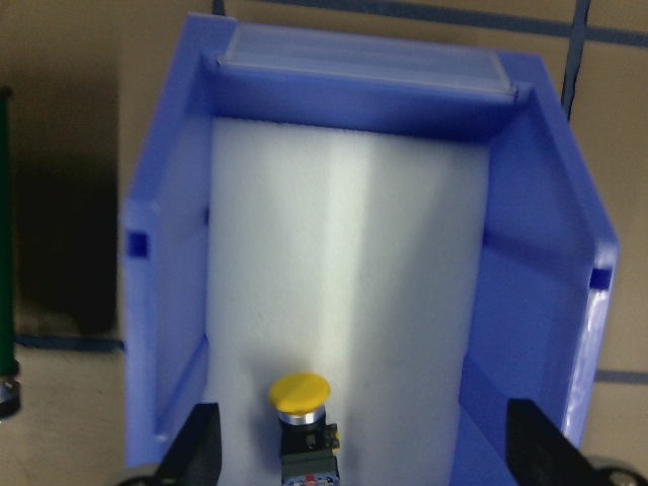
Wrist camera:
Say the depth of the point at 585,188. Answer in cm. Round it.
Approx. 21 centimeters
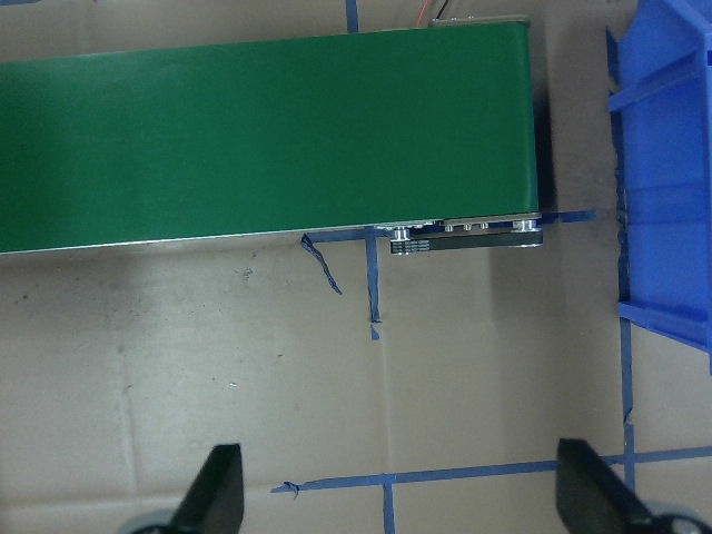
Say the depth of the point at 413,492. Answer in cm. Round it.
Approx. 51 centimeters
